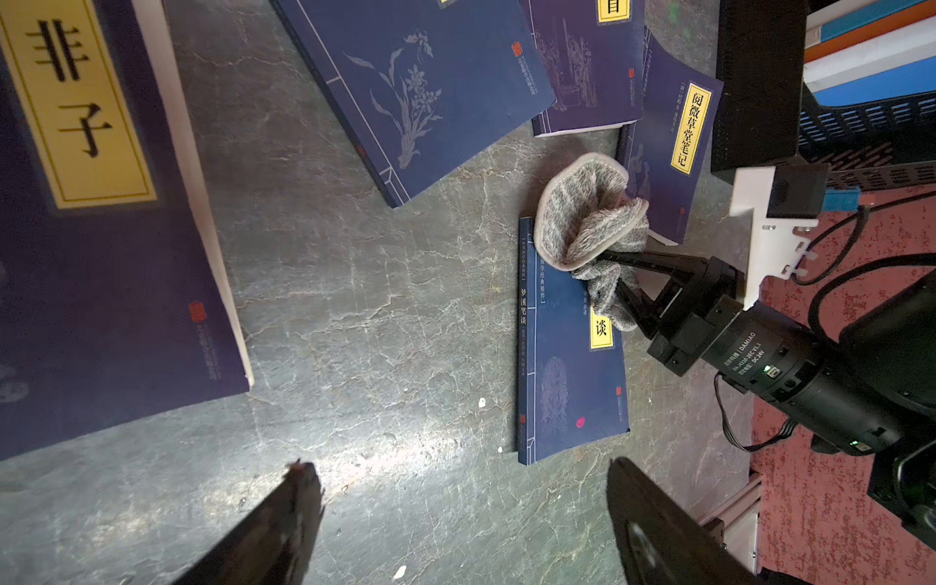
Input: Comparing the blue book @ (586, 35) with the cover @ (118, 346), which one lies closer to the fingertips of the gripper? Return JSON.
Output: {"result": "cover"}
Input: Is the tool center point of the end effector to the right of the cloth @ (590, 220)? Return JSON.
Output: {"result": false}
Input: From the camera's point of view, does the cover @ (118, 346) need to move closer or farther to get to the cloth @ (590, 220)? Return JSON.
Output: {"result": "farther"}
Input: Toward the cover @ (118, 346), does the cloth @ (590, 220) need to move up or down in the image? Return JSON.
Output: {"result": "down"}
